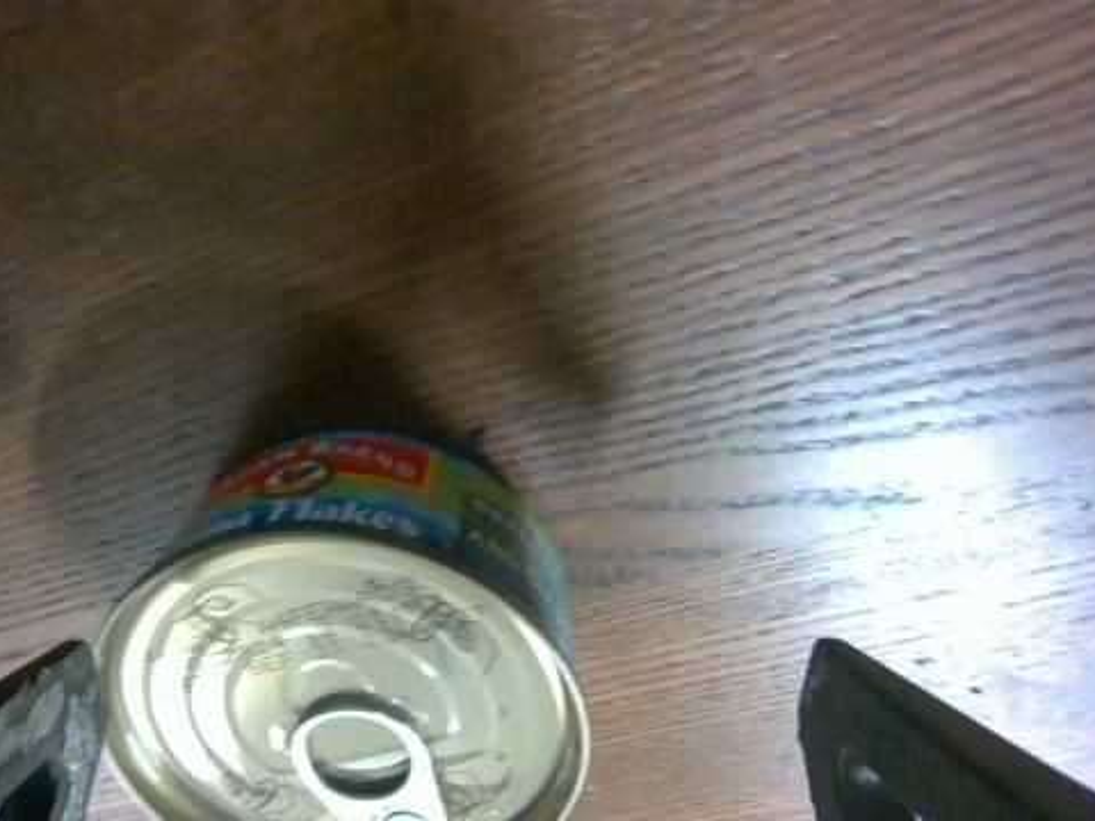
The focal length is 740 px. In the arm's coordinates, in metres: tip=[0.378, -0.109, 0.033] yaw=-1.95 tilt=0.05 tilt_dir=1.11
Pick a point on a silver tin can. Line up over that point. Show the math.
Silver tin can: pixel (361, 584)
Where the gripper would land: (460, 633)
Gap right in the image ≈ -0.014 m
Gap up in the image ≈ 0.008 m
Image right, in the arm's axes = (cos(yaw), sin(yaw)) = (cos(-1.95), sin(-1.95)) = (-0.370, -0.929)
Image up, in the arm's axes = (-sin(yaw), cos(yaw)) = (0.929, -0.370)
Move = gap right × image right + gap up × image up = -0.014 × (-0.370, -0.929) + 0.008 × (0.929, -0.370) = (0.013, 0.010) m
New position = tip + move = (0.378, -0.109) + (0.013, 0.010) = (0.391, -0.099) m
Distance to move = √(0.013² + 0.010²) = 0.016 m
Lined up before moving (within 0.02 m)? 0.016 < 0.02, so yes
